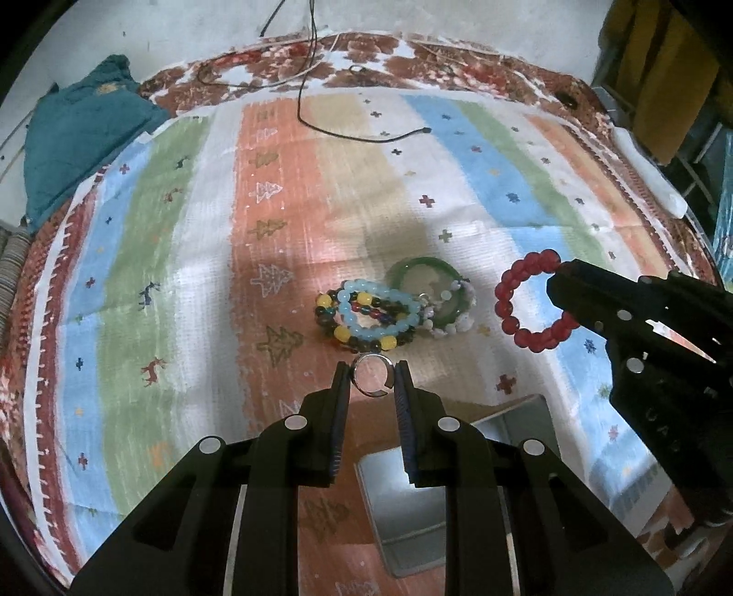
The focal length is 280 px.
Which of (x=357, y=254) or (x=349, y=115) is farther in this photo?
(x=349, y=115)

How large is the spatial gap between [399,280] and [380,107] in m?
0.373

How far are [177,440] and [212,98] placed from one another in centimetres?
64.6

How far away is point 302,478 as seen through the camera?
2.47 inches

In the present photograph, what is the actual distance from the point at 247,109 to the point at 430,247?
43.2 cm

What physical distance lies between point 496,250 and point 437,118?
31.7cm

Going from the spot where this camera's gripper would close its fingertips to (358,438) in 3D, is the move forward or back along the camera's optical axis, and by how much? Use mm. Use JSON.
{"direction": "forward", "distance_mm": 77}

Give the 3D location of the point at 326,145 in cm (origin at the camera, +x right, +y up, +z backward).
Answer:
(-6.5, 22.9, -36.1)

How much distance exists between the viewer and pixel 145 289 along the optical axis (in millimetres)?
234

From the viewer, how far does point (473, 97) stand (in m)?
0.526

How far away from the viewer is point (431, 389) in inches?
9.17

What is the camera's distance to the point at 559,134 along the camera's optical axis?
0.531 m

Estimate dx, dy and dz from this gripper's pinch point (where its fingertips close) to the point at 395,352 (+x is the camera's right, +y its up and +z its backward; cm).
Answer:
(2.1, -0.9, -11.4)

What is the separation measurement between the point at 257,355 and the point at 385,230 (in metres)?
0.184

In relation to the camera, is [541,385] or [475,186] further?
[475,186]

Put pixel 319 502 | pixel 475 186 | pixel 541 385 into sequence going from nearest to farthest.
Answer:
pixel 319 502, pixel 541 385, pixel 475 186

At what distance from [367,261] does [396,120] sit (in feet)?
1.007

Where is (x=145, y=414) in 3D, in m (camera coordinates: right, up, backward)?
(-0.211, -0.104, -0.185)

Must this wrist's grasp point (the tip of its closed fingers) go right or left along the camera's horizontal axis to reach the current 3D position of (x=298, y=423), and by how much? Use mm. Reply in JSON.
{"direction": "left", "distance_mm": 21}

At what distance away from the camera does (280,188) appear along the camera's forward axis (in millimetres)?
316

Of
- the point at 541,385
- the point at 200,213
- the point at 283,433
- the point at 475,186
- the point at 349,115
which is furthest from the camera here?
the point at 349,115

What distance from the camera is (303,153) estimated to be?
1.141ft

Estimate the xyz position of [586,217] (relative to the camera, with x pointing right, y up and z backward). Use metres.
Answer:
(0.378, 0.149, -0.374)

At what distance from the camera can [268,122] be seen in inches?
14.93

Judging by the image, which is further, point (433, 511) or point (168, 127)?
point (168, 127)

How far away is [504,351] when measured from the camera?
254 mm

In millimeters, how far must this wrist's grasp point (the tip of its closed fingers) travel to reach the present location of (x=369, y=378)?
9
